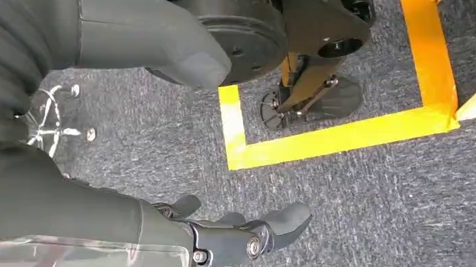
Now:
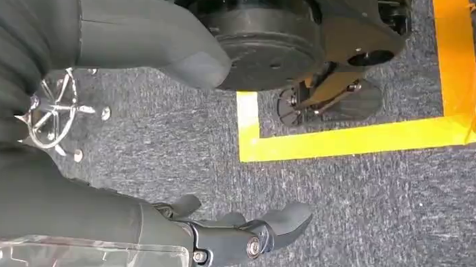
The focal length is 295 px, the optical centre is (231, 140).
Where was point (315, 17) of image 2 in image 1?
[274, 3]
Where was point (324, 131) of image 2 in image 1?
[308, 132]
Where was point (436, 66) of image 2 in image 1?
[410, 59]
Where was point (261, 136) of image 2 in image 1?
[247, 142]
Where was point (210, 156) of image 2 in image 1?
[198, 167]
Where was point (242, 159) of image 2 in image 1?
[230, 167]
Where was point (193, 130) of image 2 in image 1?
[180, 143]
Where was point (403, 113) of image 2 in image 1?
[384, 106]
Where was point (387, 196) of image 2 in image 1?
[377, 190]
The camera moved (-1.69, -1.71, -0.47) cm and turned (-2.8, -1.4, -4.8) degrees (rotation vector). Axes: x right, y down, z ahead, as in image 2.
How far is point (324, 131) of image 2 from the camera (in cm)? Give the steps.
Same point in image 1: (308, 132)
Lens distortion: small
Without the rotation = (308, 132) rotated by (2.8, 1.4, 4.8) degrees = (317, 124)
Disparity in x = 317 - 324 = -7 px, too small to triangulate
Estimated depth ≈ 71.9 cm
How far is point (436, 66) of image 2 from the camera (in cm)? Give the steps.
Same point in image 1: (410, 59)
Lens distortion: small
Without the rotation = (410, 59) rotated by (2.8, 1.4, 4.8) degrees = (430, 58)
Disparity in y = 58 - 66 = -8 px, too small to triangulate
Estimated depth ≈ 62.3 cm
